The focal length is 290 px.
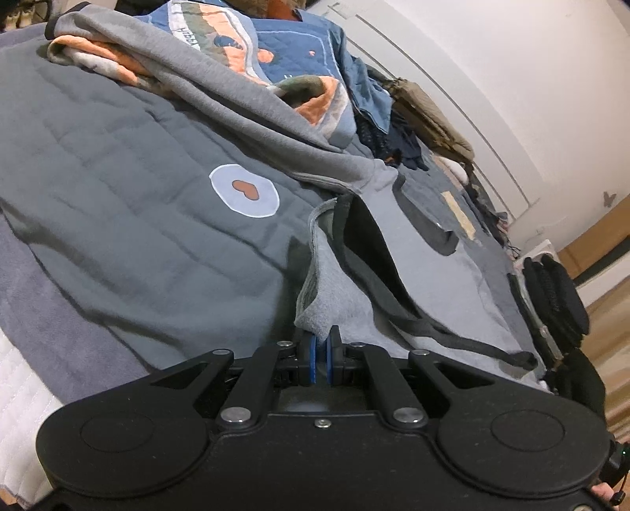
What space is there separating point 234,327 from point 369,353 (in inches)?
4.11

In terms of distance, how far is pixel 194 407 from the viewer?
0.061 meters

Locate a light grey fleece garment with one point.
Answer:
[425,283]

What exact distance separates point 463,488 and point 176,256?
0.186m

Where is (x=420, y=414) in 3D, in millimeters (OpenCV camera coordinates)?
(23, 36, 59)

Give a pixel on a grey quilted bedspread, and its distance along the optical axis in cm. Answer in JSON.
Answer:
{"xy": [118, 197], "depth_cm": 16.1}

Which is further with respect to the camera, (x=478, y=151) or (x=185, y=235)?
(x=478, y=151)

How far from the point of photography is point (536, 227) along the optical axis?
182.1 centimetres

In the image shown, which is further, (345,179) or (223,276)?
(345,179)

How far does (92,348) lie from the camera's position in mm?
124

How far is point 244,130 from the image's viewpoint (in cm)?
26.7

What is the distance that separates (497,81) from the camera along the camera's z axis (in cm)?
137.2

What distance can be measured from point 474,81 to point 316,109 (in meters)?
1.749

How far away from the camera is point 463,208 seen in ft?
3.647

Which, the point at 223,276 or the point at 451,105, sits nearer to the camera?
the point at 223,276

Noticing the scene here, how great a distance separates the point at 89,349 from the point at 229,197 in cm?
16.0

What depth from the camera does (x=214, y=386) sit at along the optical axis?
0.075 metres

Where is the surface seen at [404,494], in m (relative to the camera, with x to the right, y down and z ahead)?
(0.014, 0.041, 0.037)

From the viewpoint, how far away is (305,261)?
25.5cm
